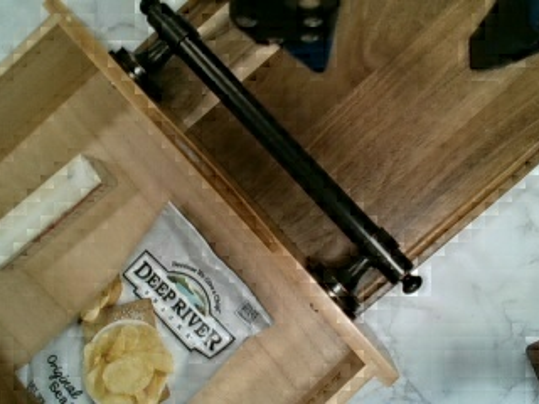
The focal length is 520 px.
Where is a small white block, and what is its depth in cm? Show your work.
Location: (37, 209)
Opposite edges: (25, 197), (50, 227)
Size in the image = √((50 - 25)² + (227 - 197)²) = 39 px
Real size ≈ 3.1 cm
Distance from the camera = focal length × real size / size in the image = 520 × 3.1 / 39 = 41.3 cm
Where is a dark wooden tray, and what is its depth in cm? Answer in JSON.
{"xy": [438, 127], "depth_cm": 44.1}
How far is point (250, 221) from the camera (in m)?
0.36
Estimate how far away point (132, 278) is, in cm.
40.7
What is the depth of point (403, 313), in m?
0.45
